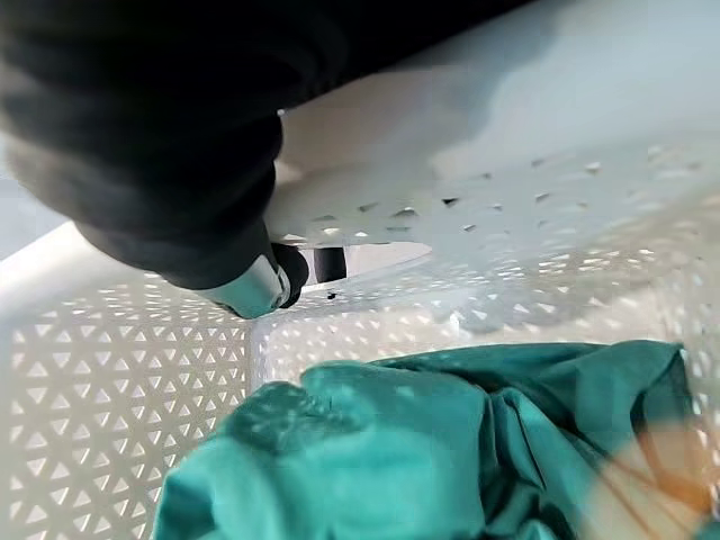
What's the range from the camera to point (655, 217), in cm? Roughly is fine.
Answer: 10cm
Quick check: how far is point (464, 388) from point (455, 129), in cm? Roughly is fine.
Answer: 11cm
depth from camera for point (590, 286)
(in cm) Roughly is fine.
Answer: 18cm
What is the true 3D distance from point (129, 439) to point (590, 286), in cm? Roughly is fine.
Answer: 27cm
Estimate the distance from the camera to point (129, 439). (in cm) Roughly is fine.
Answer: 21cm
Determine the distance from point (569, 144) to point (655, 217). (in cm) Roughly is fine.
Answer: 5cm
Depth estimate for point (464, 388), please. (in cm) Roughly is fine.
Answer: 15cm
Determine whether point (455, 129) is positioned at a distance of less than 10cm from the camera. Return a boolean.
Answer: true
